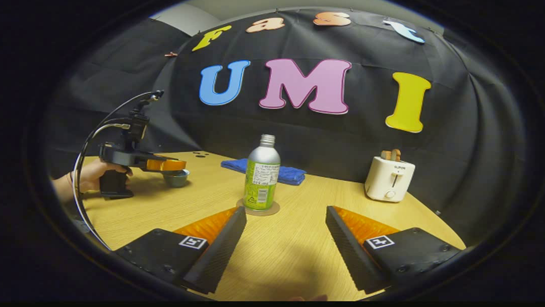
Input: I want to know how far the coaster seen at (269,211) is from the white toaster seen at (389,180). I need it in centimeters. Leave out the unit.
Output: 35.2
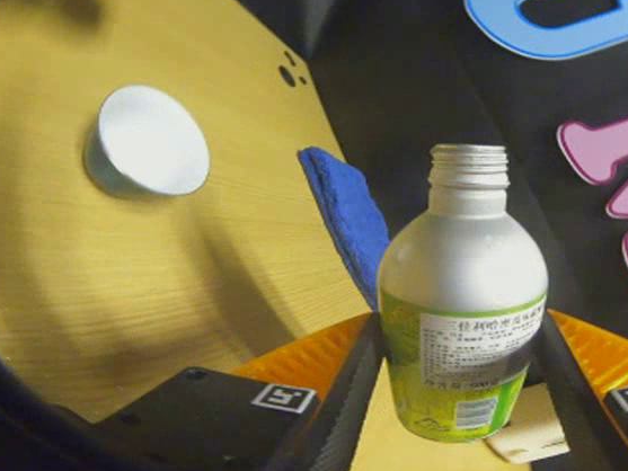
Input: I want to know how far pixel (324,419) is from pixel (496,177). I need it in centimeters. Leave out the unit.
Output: 10.3
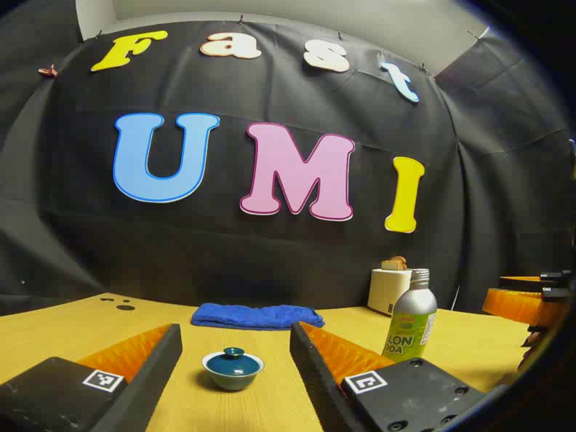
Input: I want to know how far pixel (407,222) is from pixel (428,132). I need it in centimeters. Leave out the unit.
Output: 50.7
